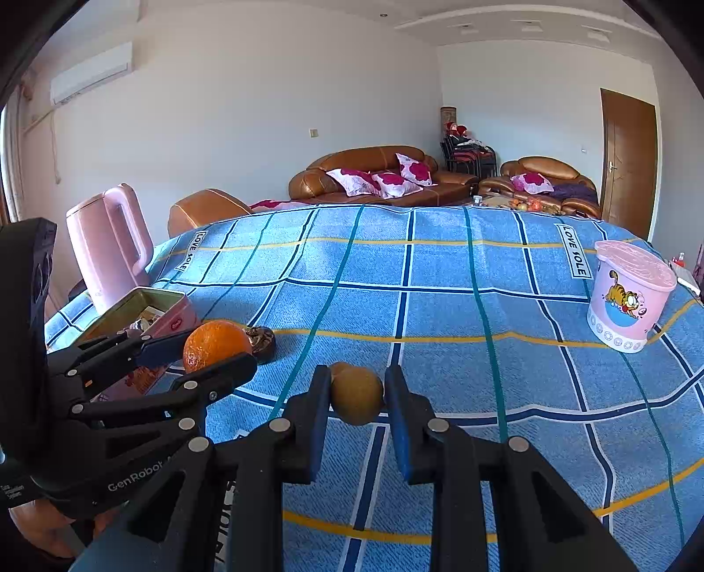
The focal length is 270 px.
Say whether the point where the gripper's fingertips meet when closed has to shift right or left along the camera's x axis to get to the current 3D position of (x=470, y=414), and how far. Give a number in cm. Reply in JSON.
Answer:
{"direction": "right", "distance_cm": 7.4}

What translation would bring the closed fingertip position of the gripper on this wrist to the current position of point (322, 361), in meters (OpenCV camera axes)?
(-0.029, 0.012, 0.092)

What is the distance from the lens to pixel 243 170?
2.099 meters

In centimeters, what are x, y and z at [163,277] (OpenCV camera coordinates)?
(-35.0, -4.6, 40.2)

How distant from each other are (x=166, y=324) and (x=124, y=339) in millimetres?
95

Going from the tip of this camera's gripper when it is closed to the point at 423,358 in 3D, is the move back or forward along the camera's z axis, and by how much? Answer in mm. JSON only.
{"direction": "forward", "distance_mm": 77}

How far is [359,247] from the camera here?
349 millimetres

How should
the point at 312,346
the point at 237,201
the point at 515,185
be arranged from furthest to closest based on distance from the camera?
the point at 515,185, the point at 237,201, the point at 312,346

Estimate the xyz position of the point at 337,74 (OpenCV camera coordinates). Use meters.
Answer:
(-0.196, -2.563, 2.217)

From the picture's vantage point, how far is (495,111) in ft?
9.376

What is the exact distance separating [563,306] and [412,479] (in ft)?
0.918

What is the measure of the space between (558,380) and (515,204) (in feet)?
6.197

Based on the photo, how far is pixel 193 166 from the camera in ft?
5.857

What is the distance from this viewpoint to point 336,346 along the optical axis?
0.766 feet

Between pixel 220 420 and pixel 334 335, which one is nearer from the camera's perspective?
pixel 220 420

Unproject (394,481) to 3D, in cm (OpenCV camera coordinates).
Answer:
(2.3, 10.1, 12.9)

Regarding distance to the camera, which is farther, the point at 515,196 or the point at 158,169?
the point at 515,196

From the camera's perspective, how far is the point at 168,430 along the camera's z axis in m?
0.074

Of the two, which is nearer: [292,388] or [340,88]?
[292,388]

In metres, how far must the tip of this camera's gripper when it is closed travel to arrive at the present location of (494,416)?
0.099

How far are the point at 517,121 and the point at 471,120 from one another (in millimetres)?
780

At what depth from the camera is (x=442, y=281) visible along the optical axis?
29.3 centimetres

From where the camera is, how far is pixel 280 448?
0.069 metres

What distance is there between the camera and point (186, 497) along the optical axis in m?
0.041

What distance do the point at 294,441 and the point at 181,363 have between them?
223 millimetres

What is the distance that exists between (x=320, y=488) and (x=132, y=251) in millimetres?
510

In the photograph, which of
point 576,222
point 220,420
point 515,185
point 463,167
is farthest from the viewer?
point 463,167
